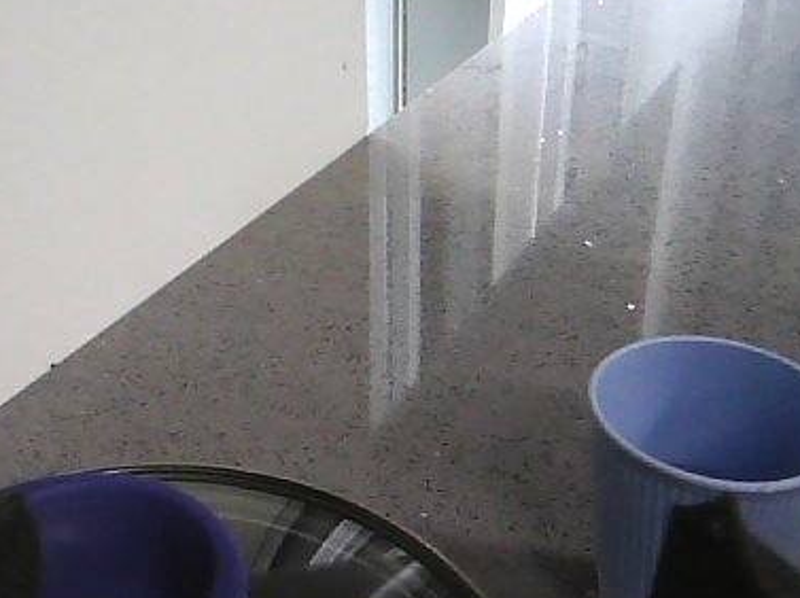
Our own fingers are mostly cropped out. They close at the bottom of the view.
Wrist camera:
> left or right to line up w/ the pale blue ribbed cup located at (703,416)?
Right, no doubt.
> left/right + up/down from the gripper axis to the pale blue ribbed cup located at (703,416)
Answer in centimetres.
It's 13.2 centimetres right and 11.2 centimetres down.
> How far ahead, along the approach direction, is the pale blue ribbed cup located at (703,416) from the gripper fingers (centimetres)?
Roughly 24.4 centimetres ahead of the tips.
